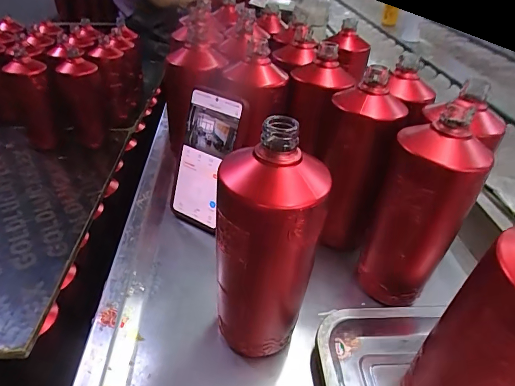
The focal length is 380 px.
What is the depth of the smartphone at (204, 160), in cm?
46.6
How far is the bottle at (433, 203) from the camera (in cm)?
38.0
